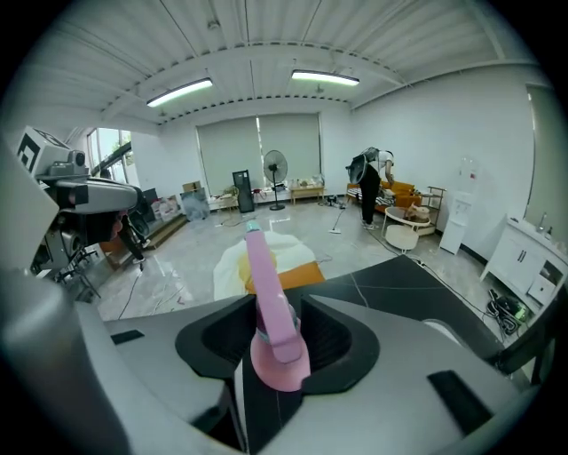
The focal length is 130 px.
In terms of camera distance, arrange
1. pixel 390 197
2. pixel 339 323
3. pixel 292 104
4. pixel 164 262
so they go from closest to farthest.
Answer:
pixel 339 323 → pixel 164 262 → pixel 390 197 → pixel 292 104

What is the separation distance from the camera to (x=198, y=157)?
10.034 feet

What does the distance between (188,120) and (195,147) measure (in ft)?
2.57

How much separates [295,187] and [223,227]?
6.982 ft

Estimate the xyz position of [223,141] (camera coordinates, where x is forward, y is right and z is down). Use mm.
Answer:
(3058, -1625, -2324)

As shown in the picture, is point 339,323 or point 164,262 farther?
point 164,262

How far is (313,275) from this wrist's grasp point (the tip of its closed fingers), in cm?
85.2

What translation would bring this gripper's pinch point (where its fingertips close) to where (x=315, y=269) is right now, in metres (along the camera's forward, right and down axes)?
(0.843, 0.242, 0.254)

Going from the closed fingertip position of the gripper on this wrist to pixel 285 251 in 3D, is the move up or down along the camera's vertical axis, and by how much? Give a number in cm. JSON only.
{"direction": "down", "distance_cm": 15.9}

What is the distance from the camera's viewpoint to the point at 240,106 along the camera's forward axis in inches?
102.73

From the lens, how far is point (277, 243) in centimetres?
123.5

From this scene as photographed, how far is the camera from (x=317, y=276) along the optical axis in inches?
34.65

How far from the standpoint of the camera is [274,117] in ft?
9.70

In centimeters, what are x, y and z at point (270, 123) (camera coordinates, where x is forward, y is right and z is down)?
(300.8, -35.5, -278.4)

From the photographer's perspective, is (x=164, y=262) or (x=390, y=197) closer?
(x=164, y=262)

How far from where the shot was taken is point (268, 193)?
3690 millimetres

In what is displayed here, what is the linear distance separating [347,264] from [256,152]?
3451 mm

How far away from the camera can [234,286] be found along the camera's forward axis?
92.7 cm

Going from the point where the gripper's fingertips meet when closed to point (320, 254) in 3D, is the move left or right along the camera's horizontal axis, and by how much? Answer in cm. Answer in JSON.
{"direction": "right", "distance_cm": 47.1}

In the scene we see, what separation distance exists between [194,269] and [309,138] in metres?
4.00

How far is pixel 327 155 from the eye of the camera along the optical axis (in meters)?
3.43

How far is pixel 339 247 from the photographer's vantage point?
170.8 centimetres

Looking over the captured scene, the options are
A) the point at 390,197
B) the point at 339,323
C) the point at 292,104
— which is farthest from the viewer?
the point at 292,104

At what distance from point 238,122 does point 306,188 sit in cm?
258.2

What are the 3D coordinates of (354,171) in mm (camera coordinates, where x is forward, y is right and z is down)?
(1771, 1054, -836)

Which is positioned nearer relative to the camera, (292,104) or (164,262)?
(164,262)

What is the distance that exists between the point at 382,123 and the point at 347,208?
88.04 inches
